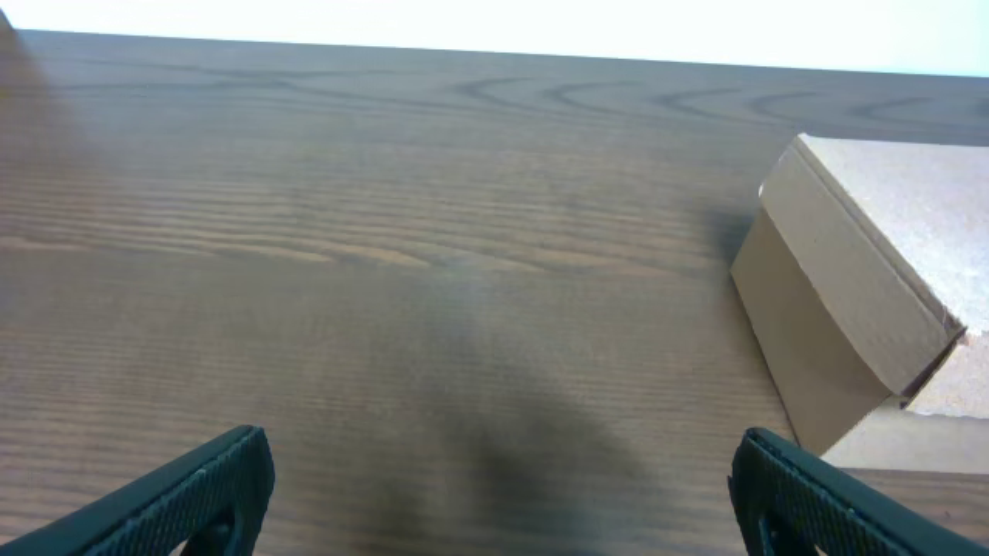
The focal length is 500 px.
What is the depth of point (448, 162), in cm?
40.3
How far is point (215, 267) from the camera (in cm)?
31.2
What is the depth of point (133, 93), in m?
0.467
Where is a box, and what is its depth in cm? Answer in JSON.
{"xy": [859, 269], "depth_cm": 20.1}
